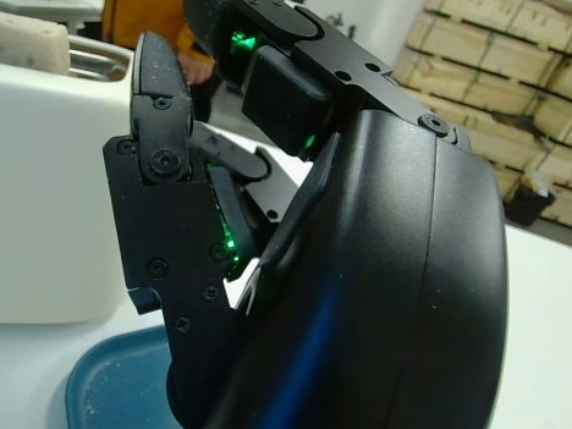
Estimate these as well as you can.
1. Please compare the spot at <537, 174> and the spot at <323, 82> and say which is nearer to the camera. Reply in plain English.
Weighing the spot at <537, 174> against the spot at <323, 82> for camera distance, the nearer is the spot at <323, 82>.
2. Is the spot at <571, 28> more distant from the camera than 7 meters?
No
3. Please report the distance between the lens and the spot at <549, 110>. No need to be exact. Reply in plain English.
In this image, the depth of the spot at <549, 110> is roughly 3.1 meters.
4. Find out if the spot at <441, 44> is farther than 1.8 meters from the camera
Yes
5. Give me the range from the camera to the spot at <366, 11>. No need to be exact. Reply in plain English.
The camera's distance to the spot at <366, 11> comes out to 3.4 meters.
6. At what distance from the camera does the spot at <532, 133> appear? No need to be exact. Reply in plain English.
The camera's distance to the spot at <532, 133> comes out to 3.0 meters.
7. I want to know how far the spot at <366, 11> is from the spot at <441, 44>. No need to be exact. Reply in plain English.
The spot at <366, 11> and the spot at <441, 44> are 0.8 meters apart.
